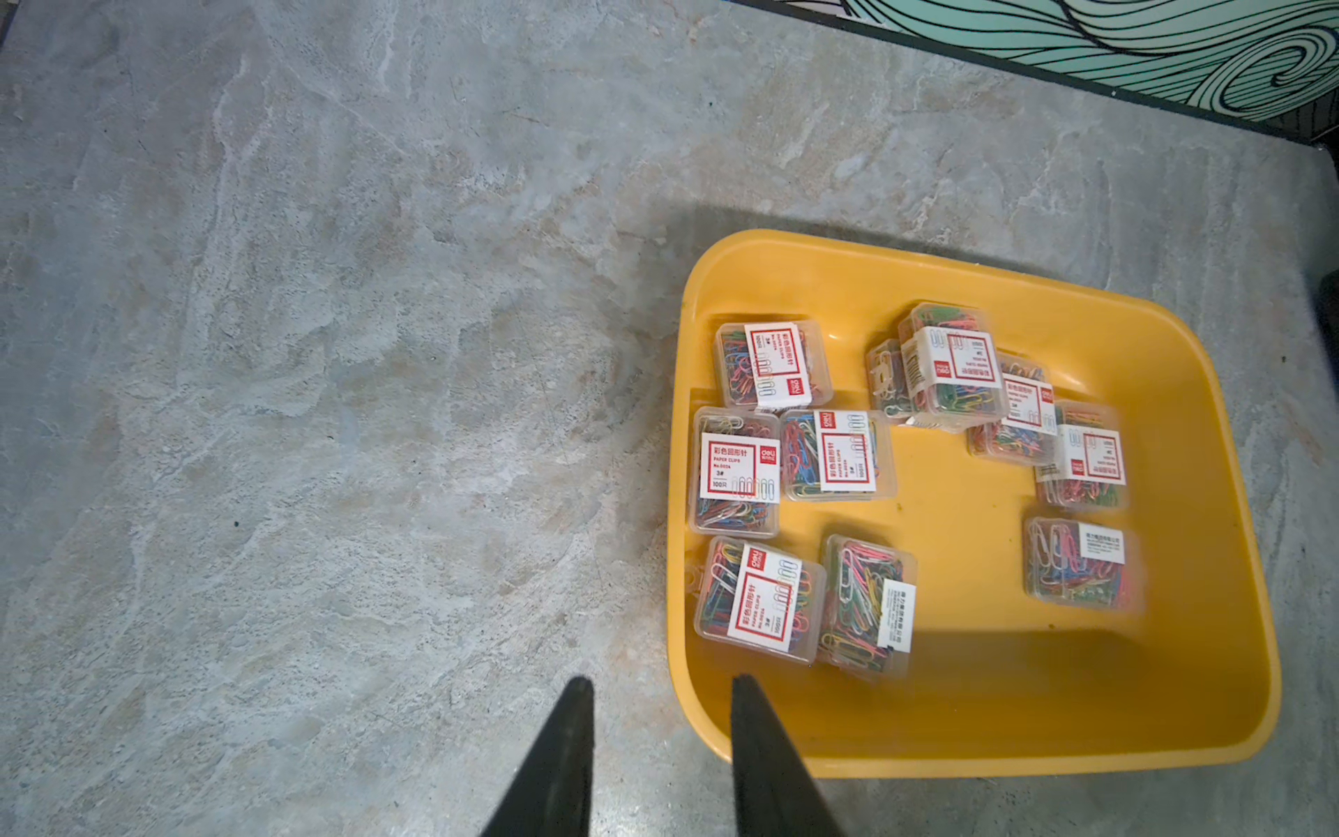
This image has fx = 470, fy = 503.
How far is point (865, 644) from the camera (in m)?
0.28
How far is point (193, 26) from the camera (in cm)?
28.8
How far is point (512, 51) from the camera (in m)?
0.33
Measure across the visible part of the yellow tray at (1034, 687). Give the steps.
Physical span ≈ 25.3 cm
Edge pixels: (974, 265), (974, 775)
Span in the image = 775 − 265 = 510 px
